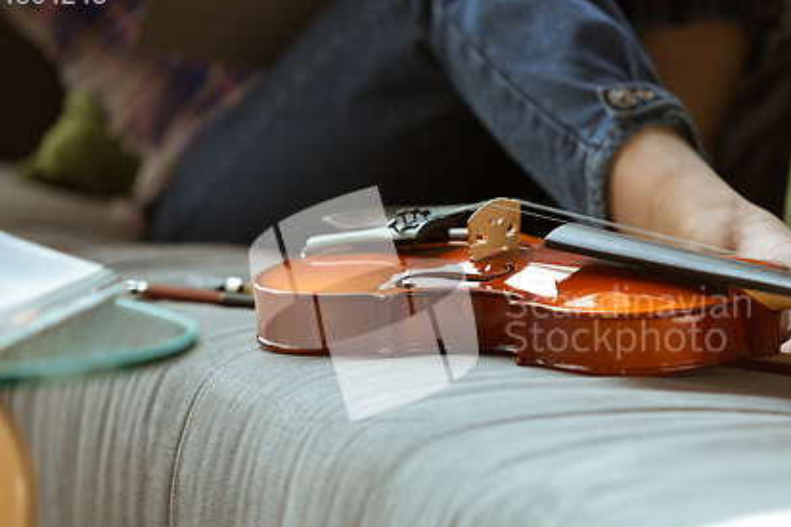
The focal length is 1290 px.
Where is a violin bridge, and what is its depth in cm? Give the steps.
Pixel: (495, 229)
Opposite edges: (474, 261), (514, 200)
Size in pixels = √((514 - 474)² + (261 - 200)²) = 73 px
Real size ≈ 3.2 cm
Depth = focal length × real size / size in pixels = 1290 × 3.2 / 73 = 56.5 cm
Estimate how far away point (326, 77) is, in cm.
77.7
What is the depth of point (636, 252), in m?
0.514
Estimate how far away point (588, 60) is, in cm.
63.2
